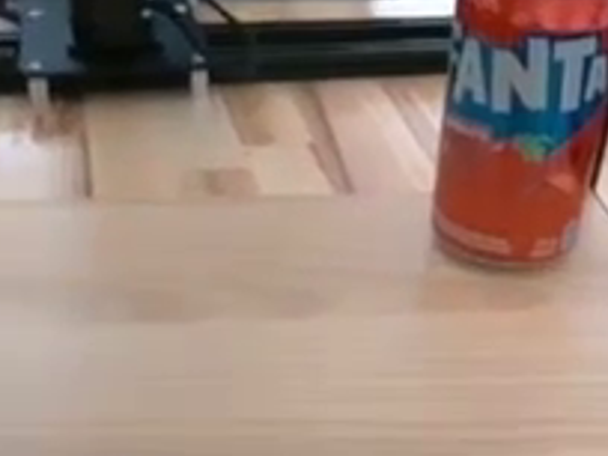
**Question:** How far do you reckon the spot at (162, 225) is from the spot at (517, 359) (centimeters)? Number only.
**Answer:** 17.0

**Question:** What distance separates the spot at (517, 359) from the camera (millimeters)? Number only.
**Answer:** 361

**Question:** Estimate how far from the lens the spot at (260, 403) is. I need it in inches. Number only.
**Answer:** 13.2

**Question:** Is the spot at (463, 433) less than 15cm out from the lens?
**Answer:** no

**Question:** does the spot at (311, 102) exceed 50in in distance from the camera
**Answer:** no

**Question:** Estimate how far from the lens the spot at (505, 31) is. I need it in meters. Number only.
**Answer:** 0.364

